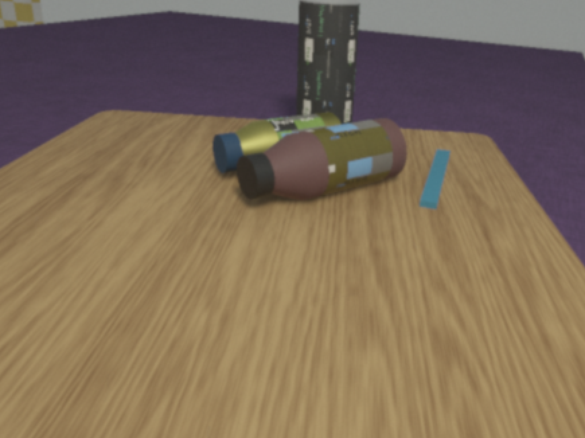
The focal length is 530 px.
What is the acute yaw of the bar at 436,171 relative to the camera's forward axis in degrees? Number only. 20
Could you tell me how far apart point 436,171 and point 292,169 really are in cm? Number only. 14.0
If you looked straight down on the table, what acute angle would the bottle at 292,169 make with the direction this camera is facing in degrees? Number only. 57
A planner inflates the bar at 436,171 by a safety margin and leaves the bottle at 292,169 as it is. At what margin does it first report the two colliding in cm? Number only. 2.1
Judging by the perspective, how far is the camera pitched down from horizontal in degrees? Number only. 27
